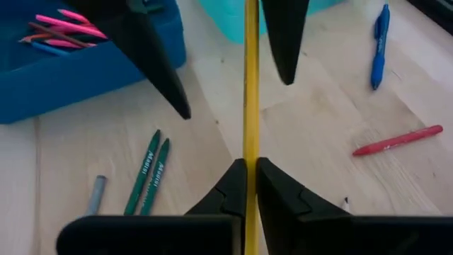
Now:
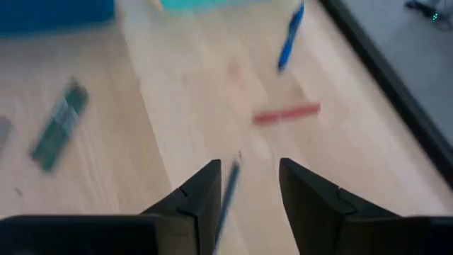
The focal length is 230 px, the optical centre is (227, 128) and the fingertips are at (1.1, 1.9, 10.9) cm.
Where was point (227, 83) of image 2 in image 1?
[313, 114]
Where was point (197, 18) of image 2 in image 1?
[268, 44]
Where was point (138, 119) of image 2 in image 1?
[222, 164]
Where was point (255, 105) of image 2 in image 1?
[352, 136]
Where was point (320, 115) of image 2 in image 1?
[442, 136]
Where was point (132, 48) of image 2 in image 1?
[205, 87]
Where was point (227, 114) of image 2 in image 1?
[320, 150]
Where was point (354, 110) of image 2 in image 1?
out of view
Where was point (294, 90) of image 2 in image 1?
[401, 112]
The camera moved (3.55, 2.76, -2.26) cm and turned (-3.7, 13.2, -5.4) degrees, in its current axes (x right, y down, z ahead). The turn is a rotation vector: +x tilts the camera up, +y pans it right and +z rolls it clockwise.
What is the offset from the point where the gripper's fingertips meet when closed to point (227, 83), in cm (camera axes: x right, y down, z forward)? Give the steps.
Same point in image 1: (313, 114)
Lens distortion: small
Corrected for the turn = (313, 114) rotated by (3.7, -13.2, 5.4) degrees = (258, 106)
Parallax in x = 258 − 227 = 31 px
Pixels from centre = 258 − 227 = 31 px
Depth = (focal length × move right − pixels from centre × move ahead) / parallax = (230 × 3.55 − 31 × (-2.26)) / 31 = (816.5 − (-70.06)) / 31 = 886.56 / 31 = 28.6 cm
Right of the camera = (x − centre x) × depth / focal length = (227 − 227) × 28.6 / 230 = 0.0 cm
Down from the camera = (y − centre y) × depth / focal length = (83 − 128) × 28.6 / 230 = -5.6 cm
Offset = (right, down, depth) − fingertips = (0.0, -5.6, 28.6) − (1.1, 1.9, 10.9) = (-1.1, -7.5, 17.7) cm
Would closing now pinch that exact spot? no
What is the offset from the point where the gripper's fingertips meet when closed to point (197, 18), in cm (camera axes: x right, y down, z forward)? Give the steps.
Same point in image 1: (268, 44)
Lens distortion: small
Corrected for the turn = (268, 44) rotated by (3.7, -13.2, 5.4) degrees = (223, 30)
Parallax in x = 223 − 197 = 26 px
Pixels from centre = 223 − 227 = -4 px
Depth = (focal length × move right − pixels from centre × move ahead) / parallax = (230 × 3.55 − (-4) × (-2.26)) / 26 = (816.5 − 9.04) / 26 = 807.46 / 26 = 31.1 cm
Right of the camera = (x − centre x) × depth / focal length = (197 − 227) × 31.1 / 230 = -4.1 cm
Down from the camera = (y − centre y) × depth / focal length = (18 − 128) × 31.1 / 230 = -14.9 cm
Offset = (right, down, depth) − fingertips = (-4.1, -14.9, 31.1) − (1.1, 1.9, 10.9) = (-5.2, -16.8, 20.2) cm
Would closing now pinch that exact spot? no
